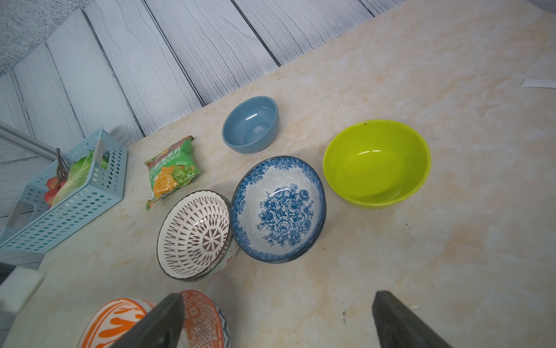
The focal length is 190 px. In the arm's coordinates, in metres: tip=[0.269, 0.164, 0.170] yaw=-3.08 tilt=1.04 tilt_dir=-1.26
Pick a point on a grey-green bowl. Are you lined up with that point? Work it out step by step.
Grey-green bowl: pixel (230, 256)
Going straight down, the gripper lands at: (330, 300)
Offset right in the image ≈ -0.112 m
Offset up in the image ≈ 0.043 m
Image right, in the arm's axes = (cos(yaw), sin(yaw)) = (cos(-3.08), sin(-3.08)) = (-0.998, -0.062)
Image up, in the arm's axes = (-sin(yaw), cos(yaw)) = (0.062, -0.998)
Move = offset right · image right + offset up · image up = -0.112 · (-0.998, -0.062) + 0.043 · (0.062, -0.998) = (0.114, -0.036) m
Goal = tip + move = (0.269, 0.164) + (0.114, -0.036) = (0.383, 0.128) m
Length of the move = √(0.114² + (-0.036)²) = 0.120 m
Lined up (within 0.02 m)? 0.120 ≥ 0.02, so no
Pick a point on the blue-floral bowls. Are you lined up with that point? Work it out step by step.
Blue-floral bowls: pixel (279, 216)
Going straight down, the gripper lands at: (330, 300)
Offset right in the image ≈ -0.050 m
Offset up in the image ≈ 0.089 m
Image right, in the arm's axes = (cos(yaw), sin(yaw)) = (cos(-3.08), sin(-3.08)) = (-0.998, -0.062)
Image up, in the arm's axes = (-sin(yaw), cos(yaw)) = (0.062, -0.998)
Move = offset right · image right + offset up · image up = -0.050 · (-0.998, -0.062) + 0.089 · (0.062, -0.998) = (0.055, -0.086) m
Goal = tip + move = (0.269, 0.164) + (0.055, -0.086) = (0.324, 0.078) m
Length of the move = √(0.055² + (-0.086)²) = 0.102 m
Lined up (within 0.02 m)? 0.102 ≥ 0.02, so no
